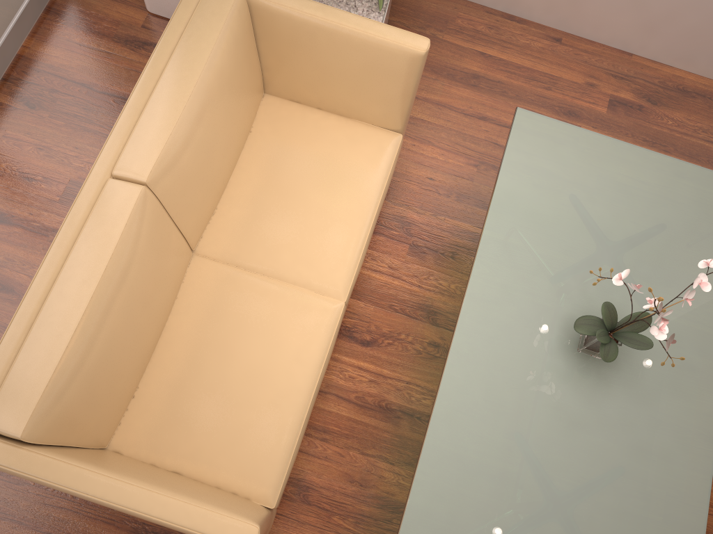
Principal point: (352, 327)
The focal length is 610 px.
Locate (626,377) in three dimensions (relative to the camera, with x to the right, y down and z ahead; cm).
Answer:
(92, 17, 207)

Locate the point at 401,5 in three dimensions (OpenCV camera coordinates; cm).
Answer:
(26, -166, 318)

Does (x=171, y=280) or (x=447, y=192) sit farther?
(x=447, y=192)

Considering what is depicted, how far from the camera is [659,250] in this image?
2.23 meters

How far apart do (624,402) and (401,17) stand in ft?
7.36

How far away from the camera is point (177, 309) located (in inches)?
85.7

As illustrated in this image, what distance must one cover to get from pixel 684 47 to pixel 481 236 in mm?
1855

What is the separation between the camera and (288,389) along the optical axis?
6.88 ft

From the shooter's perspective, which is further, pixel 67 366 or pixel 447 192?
pixel 447 192

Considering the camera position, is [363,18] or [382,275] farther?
[382,275]

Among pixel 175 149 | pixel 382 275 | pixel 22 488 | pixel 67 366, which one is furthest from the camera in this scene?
pixel 382 275

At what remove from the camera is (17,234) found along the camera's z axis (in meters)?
2.63

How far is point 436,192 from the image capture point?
2.86 m

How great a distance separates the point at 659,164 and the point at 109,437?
2219mm

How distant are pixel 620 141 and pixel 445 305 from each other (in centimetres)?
94

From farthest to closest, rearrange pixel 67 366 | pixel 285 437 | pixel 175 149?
pixel 285 437, pixel 175 149, pixel 67 366

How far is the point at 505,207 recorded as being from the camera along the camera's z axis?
223 centimetres

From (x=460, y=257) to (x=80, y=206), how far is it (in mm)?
1607

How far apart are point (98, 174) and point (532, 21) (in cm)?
246

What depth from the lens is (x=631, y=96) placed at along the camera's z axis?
3.13m

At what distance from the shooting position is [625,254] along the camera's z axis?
221 cm

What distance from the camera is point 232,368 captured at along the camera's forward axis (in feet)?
6.91

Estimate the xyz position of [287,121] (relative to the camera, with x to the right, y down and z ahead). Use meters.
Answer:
(-0.25, -0.82, 2.44)
